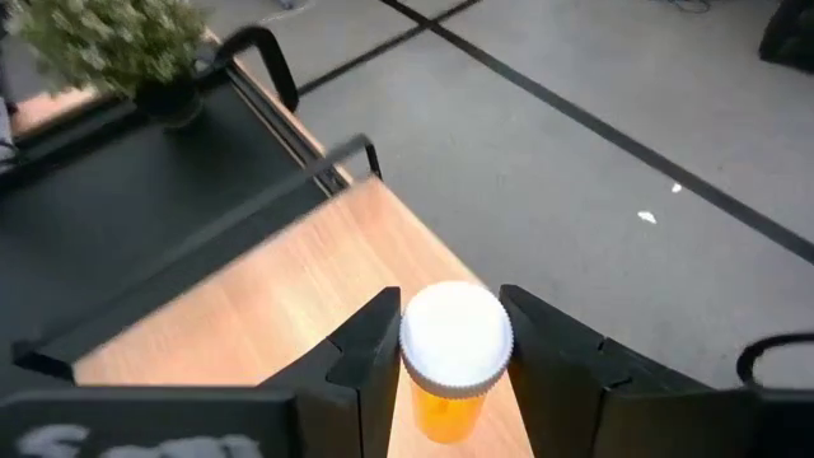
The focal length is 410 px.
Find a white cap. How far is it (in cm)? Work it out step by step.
Location: (455, 337)
Edges: (455, 281), (455, 397)
Span in pixels = 397 - 281 = 116 px
True span ≈ 2.8 cm
Distance from the camera = focal length · true span / span in pixels = 410 · 2.8 / 116 = 9.9 cm
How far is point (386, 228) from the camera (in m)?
0.24
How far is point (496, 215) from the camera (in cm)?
144.9
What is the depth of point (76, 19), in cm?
38.5
